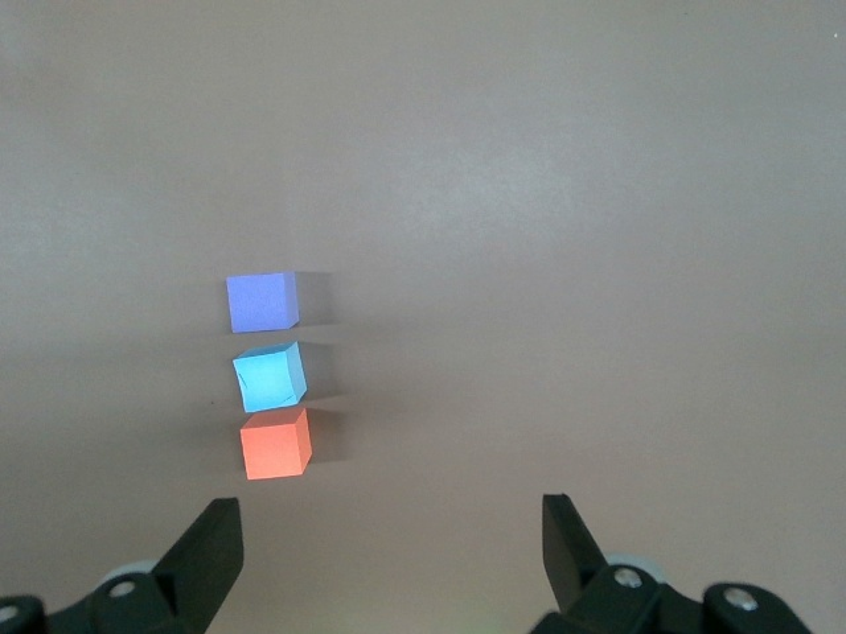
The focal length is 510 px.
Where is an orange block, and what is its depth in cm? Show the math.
Location: (274, 435)
Edge pixels: (242, 447), (310, 439)
Size in the image = √((310 - 242)² + (447 - 439)²) = 68 px
True size ≈ 7.7 cm
Depth = focal length × true size / size in the image = 510 × 7.7 / 68 = 57.8 cm
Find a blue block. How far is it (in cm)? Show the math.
Location: (271, 377)
Edge pixels: (265, 348), (276, 407)
Size in the image = √((276 - 265)² + (407 - 348)²) = 60 px
True size ≈ 6.7 cm
Depth = focal length × true size / size in the image = 510 × 6.7 / 60 = 57.0 cm
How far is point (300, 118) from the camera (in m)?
0.573
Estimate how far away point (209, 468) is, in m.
0.630
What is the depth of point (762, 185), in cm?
59.8
